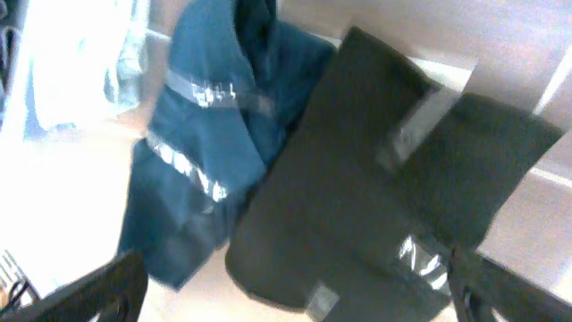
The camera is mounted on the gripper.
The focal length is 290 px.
Please indicate whether the teal garment located at (237, 48) is to the right or left of the gripper jaws in the image.
a) left
b) right
a
Is the black garment located at (336, 211) to the left or right of the gripper in the image?
a) left
b) right
b
Would the fingertips overshoot the black garment located at (336, 211) if the gripper advanced 0.03 m?
a) Yes
b) No
b
Would the fingertips go beyond being level with the teal garment located at (237, 48) if the gripper moved 0.08 m the way it points?
a) Yes
b) No
b
The teal garment located at (237, 48) remains still. In the picture, must the black garment located at (336, 211) travel down or up to get to it?
a) down
b) up
b
